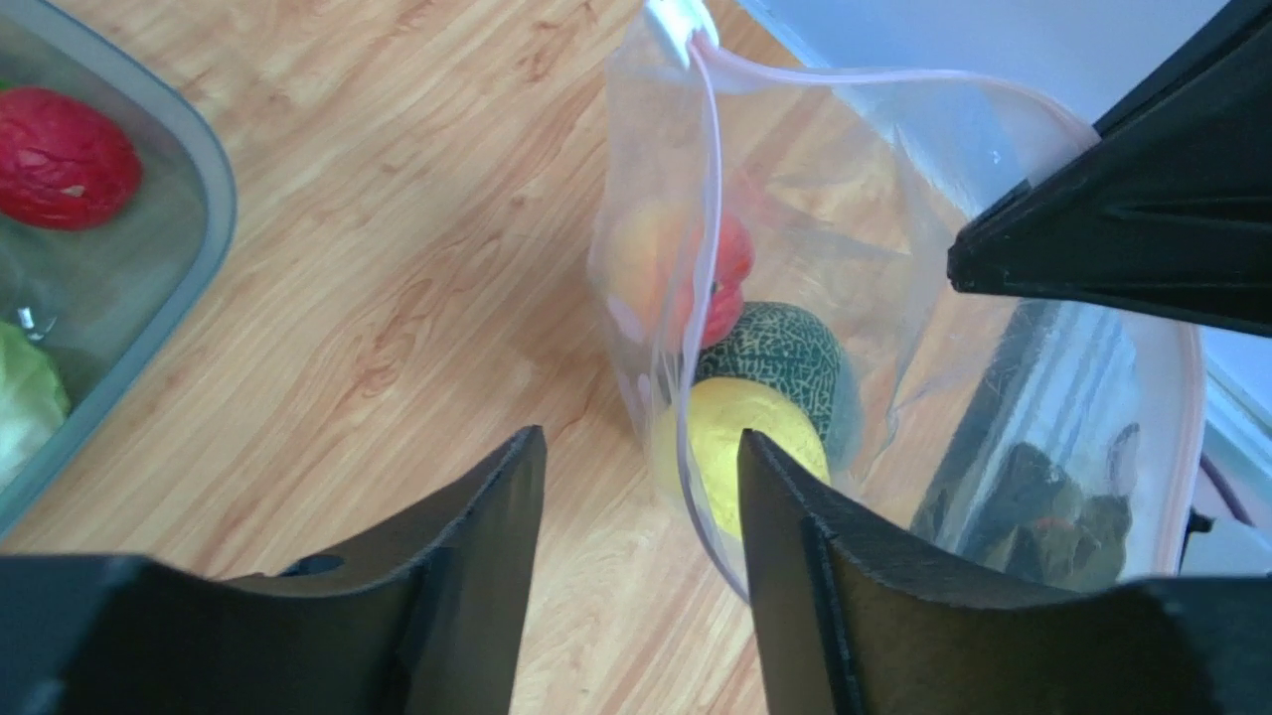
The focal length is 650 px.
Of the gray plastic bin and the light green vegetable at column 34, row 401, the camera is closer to the light green vegetable.
